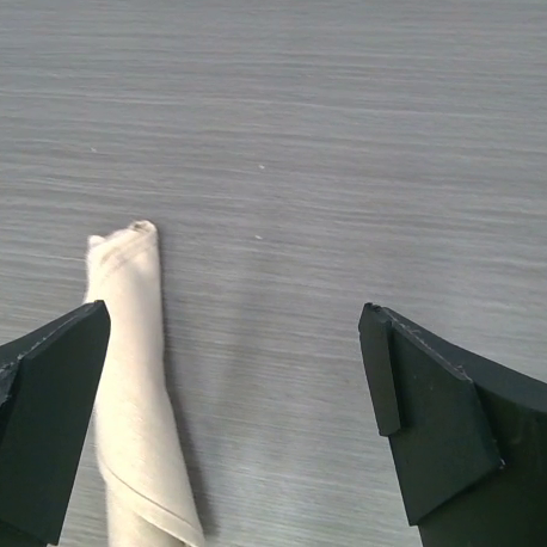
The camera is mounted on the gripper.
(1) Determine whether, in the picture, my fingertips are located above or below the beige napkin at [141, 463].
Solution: Above
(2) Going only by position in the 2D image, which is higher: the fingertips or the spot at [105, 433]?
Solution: The fingertips
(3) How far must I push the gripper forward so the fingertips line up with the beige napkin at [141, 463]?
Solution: ~0.6cm
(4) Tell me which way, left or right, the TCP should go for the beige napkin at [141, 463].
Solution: Left
